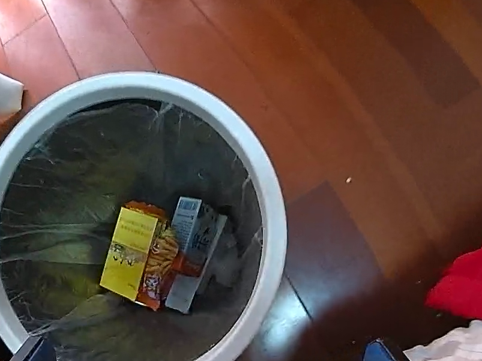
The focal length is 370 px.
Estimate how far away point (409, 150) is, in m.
0.487
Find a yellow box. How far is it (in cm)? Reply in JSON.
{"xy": [137, 228], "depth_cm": 41.9}
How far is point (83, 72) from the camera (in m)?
0.576
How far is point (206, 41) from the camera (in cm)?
55.1
